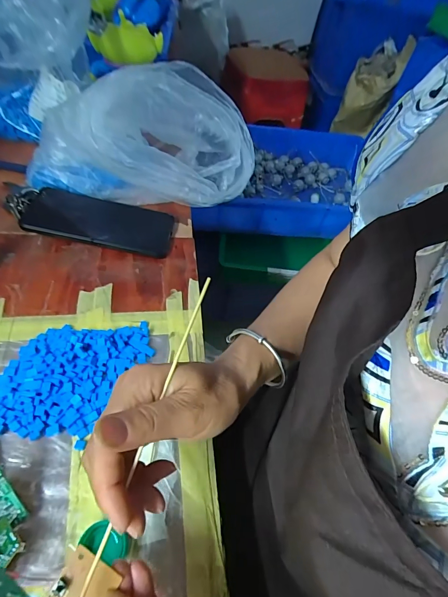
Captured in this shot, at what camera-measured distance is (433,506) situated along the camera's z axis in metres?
0.16

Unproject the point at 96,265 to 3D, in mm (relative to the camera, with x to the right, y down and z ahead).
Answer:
(-155, -40, 405)

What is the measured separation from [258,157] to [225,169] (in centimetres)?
73.1

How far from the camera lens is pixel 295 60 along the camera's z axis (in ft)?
7.28

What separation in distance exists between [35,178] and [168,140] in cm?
19.4

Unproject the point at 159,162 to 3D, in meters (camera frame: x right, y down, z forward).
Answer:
(-0.084, -0.177, 0.433)

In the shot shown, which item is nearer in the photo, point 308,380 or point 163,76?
point 308,380

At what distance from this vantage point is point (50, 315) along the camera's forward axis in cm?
35.5

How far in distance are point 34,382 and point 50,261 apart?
0.533 ft

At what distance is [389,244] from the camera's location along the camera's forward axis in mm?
187

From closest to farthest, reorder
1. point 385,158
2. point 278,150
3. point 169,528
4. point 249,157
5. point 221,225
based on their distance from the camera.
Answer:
point 385,158
point 169,528
point 249,157
point 221,225
point 278,150

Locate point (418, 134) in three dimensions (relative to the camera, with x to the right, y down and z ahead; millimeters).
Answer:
(114, -96, 195)

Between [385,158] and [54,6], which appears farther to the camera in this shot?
[54,6]

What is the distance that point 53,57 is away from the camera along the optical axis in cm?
46.8

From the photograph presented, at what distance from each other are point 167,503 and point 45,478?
0.324ft

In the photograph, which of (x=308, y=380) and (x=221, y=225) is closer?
(x=308, y=380)

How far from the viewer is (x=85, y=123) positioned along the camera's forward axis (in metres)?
0.36

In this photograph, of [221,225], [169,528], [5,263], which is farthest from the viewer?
[221,225]

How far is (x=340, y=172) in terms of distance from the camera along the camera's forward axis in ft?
3.99

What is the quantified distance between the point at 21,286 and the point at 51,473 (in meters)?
0.21

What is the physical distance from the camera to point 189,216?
48.5 cm

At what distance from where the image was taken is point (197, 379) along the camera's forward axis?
20.3cm

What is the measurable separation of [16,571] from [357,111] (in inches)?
86.38
